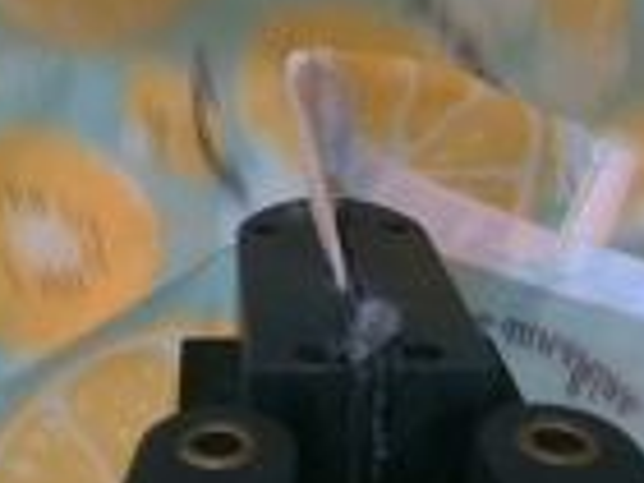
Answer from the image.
Assess if the spot at pixel (305,338) is at a larger distance from the camera than the spot at pixel (66,57). (yes/no)
Answer: No
How much is the distance from the spot at pixel (374,324) to the spot at pixel (66,57)?
Answer: 14.0cm
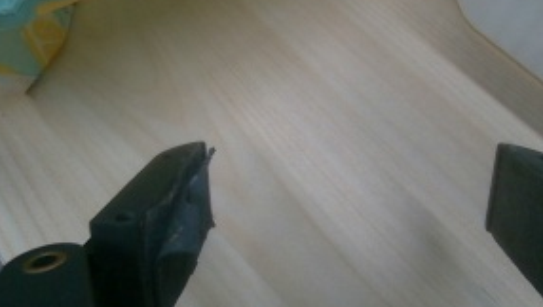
Assess if the spot at pixel (99,129) is at a larger distance from the camera than the spot at pixel (234,285). (yes/no)
Answer: Yes
How much is the distance from the spot at pixel (99,129) to the spot at pixel (234,285)?
Answer: 6.7cm
